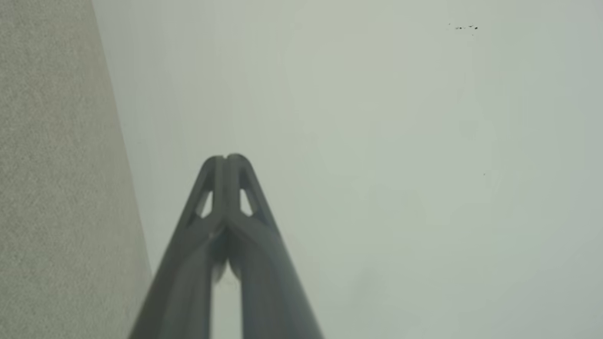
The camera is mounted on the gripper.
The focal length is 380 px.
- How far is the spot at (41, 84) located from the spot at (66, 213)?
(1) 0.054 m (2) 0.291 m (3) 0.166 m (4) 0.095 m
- (4)
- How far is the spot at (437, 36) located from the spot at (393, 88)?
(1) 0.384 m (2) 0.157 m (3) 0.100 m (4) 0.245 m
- (3)
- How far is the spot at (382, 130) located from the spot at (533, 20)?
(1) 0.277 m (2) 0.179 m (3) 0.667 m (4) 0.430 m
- (1)
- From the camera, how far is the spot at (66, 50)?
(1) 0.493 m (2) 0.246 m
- (2)
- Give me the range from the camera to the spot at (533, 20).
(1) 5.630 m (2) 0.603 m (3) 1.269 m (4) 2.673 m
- (2)
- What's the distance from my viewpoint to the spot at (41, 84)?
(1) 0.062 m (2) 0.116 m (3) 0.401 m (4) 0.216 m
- (4)
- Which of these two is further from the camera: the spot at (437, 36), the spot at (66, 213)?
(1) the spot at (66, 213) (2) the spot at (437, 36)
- (2)
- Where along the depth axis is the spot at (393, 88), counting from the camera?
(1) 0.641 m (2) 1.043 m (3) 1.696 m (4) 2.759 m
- (1)
